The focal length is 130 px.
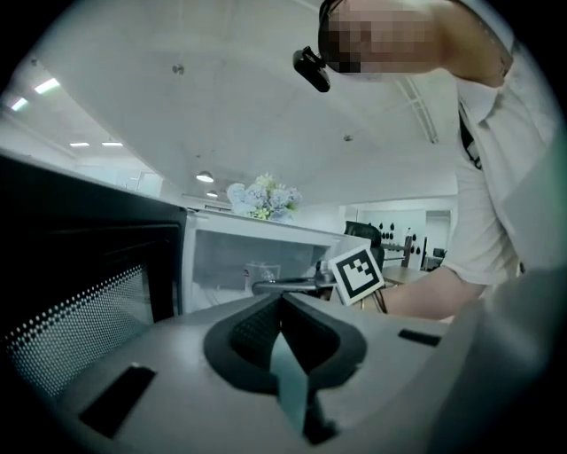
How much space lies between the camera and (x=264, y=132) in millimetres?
3097

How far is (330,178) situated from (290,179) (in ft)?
6.039

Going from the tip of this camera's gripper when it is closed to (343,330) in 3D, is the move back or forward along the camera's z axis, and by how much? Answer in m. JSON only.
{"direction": "back", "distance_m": 0.061}

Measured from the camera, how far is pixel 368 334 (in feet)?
0.135

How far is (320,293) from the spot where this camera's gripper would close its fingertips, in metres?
0.089

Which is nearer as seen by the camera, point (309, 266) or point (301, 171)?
point (309, 266)

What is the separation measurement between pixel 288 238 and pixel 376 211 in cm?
593.3

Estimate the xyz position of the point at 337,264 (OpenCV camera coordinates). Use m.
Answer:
(0.074, 0.053, 0.172)

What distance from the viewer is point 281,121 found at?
105.98 inches

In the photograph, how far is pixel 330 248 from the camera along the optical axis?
0.996 feet

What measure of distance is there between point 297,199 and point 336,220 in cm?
516.4

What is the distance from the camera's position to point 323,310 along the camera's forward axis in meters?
0.069

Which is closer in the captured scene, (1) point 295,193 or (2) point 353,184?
(1) point 295,193

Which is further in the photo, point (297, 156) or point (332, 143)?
point (297, 156)

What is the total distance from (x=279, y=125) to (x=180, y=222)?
3.684 metres

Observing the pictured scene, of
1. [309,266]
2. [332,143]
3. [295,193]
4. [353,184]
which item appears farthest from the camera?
[353,184]

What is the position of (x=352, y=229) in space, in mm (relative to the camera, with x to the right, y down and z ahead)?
(527, 22, 948)

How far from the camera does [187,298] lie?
6.67 inches

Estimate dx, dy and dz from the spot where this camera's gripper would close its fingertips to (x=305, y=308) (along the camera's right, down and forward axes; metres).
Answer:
(0.006, -0.001, -0.033)

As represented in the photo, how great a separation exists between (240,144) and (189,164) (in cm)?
233.0

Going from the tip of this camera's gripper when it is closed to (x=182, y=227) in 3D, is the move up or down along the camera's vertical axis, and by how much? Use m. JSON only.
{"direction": "up", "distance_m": 0.052}

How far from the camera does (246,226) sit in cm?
21.2

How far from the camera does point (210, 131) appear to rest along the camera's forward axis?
284.8cm

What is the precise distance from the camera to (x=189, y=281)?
17.6 cm

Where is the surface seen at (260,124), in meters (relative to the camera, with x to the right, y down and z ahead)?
(-0.567, -2.527, 2.812)

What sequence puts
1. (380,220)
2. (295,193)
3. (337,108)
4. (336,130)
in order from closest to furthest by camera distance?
(295,193) < (337,108) < (336,130) < (380,220)

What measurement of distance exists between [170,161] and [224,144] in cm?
188.9
